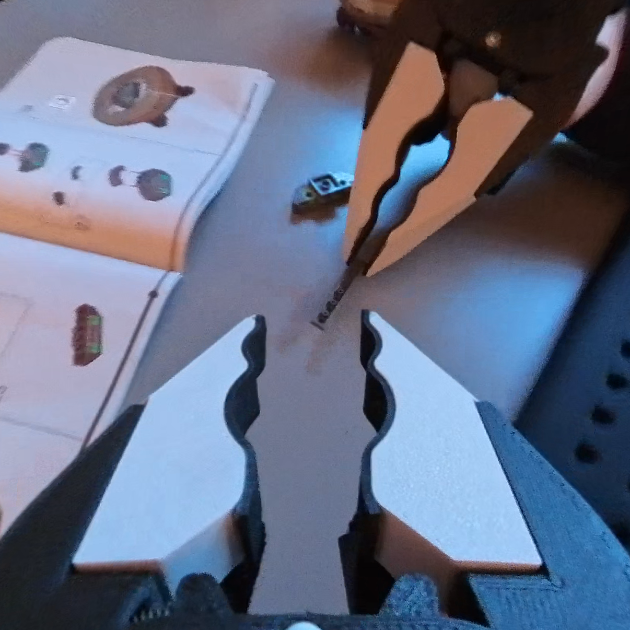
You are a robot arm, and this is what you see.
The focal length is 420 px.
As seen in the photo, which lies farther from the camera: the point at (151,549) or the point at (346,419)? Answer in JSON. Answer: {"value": "point at (346,419)"}
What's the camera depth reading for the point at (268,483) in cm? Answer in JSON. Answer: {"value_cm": 18.1}
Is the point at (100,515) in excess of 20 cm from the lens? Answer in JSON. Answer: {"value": false}
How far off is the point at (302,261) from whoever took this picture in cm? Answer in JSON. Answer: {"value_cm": 25.0}
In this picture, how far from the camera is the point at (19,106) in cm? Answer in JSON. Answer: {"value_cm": 30.4}
